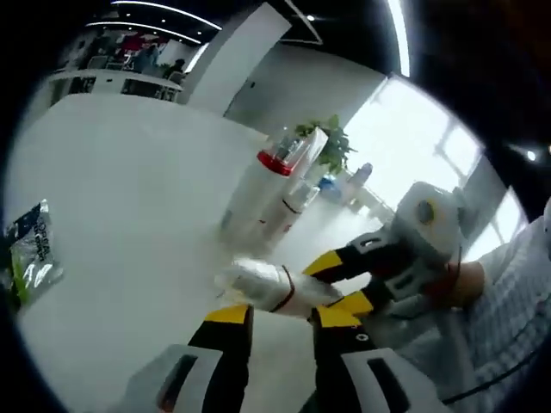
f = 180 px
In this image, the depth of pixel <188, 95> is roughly 175 cm.
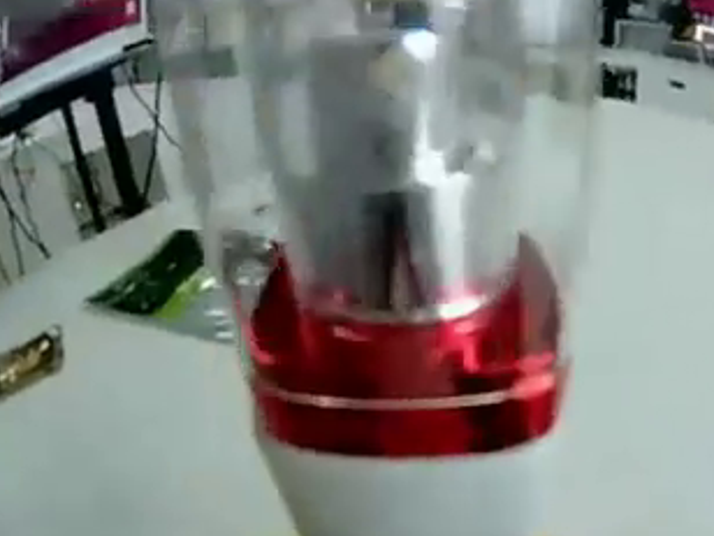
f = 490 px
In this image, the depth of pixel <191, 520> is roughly 17 cm.
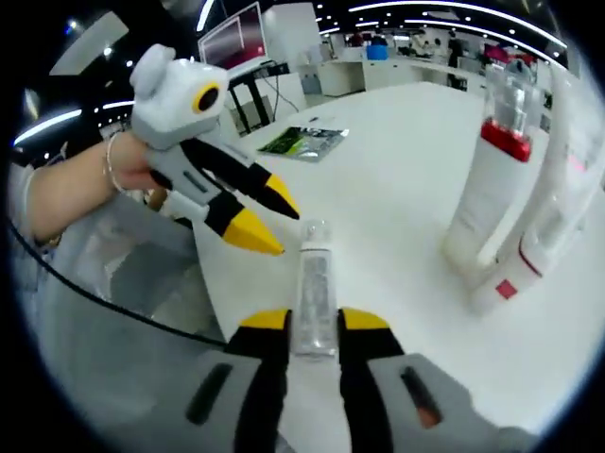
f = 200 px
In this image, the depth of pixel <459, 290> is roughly 13 cm.
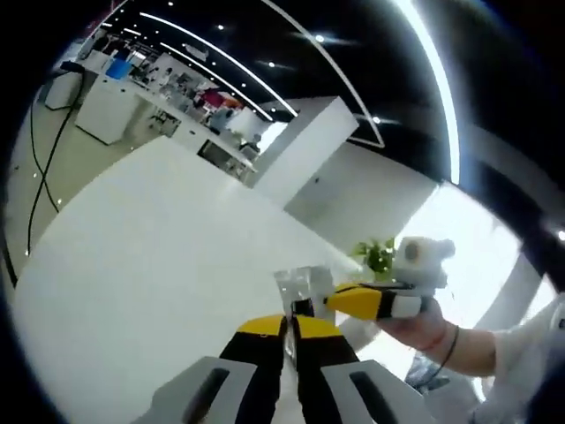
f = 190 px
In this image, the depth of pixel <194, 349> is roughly 16 cm.
